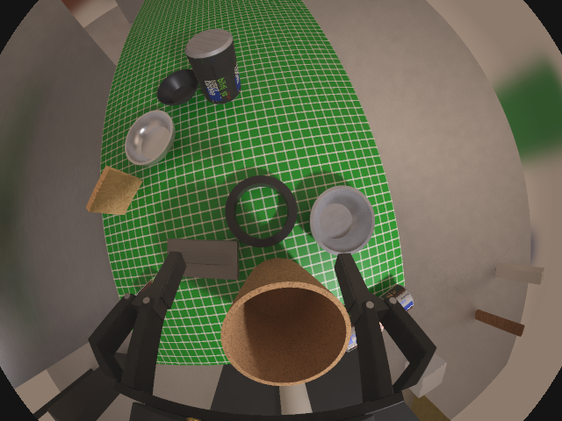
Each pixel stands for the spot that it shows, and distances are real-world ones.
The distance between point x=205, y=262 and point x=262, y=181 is 143 mm.
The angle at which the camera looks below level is 85°.
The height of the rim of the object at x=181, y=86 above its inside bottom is 28 mm.
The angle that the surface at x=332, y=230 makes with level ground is 0°.
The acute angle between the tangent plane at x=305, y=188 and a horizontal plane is 0°.
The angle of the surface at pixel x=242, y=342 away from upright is 2°.
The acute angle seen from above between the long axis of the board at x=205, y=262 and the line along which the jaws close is 0°.
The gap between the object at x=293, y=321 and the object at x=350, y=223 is 36 mm.
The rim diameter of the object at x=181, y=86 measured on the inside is 79 mm.
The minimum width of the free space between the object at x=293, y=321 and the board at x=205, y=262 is 12 mm.
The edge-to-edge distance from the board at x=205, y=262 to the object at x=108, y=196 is 105 mm.
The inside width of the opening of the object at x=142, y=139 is 89 mm.
